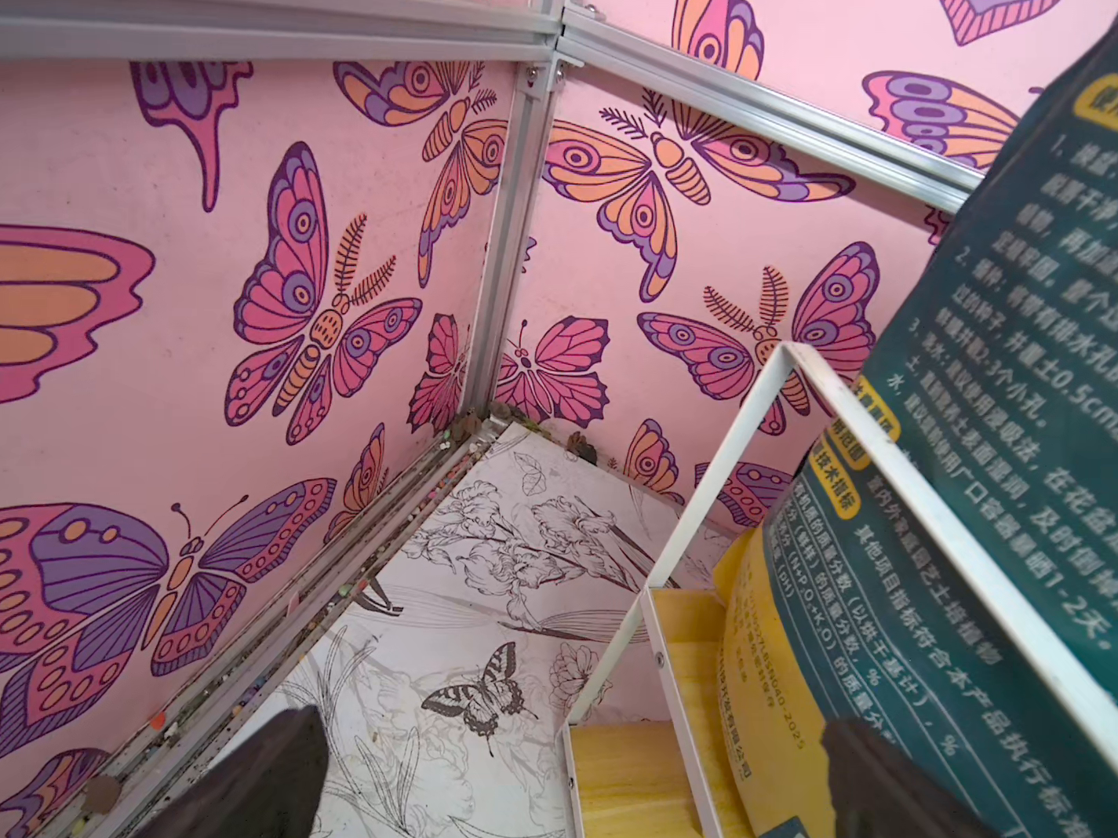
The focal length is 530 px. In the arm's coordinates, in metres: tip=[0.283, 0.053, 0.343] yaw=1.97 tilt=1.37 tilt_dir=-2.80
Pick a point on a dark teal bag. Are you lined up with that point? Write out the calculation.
Dark teal bag: at (1067, 470)
Spot straight below the gripper: below the picture
Gap right in the picture ~ 0.102 m
Gap up in the picture ~ 0.047 m
Picture right, in the arm's axes = (cos(yaw), sin(yaw)) = (cos(1.97), sin(1.97)) = (-0.389, 0.921)
Picture up, in the arm's axes = (-sin(yaw), cos(yaw)) = (-0.921, -0.389)
Move = gap right * picture right + gap up * picture up = 0.102 * (-0.389, 0.921) + 0.047 * (-0.921, -0.389) = (-0.083, 0.076) m
Goal = tip + move = (0.283, 0.053) + (-0.083, 0.076) = (0.200, 0.129) m
Distance to move = sqrt((-0.083)**2 + 0.076**2) = 0.113 m
Lined up (within 0.02 m)? 0.113 >= 0.02, so no
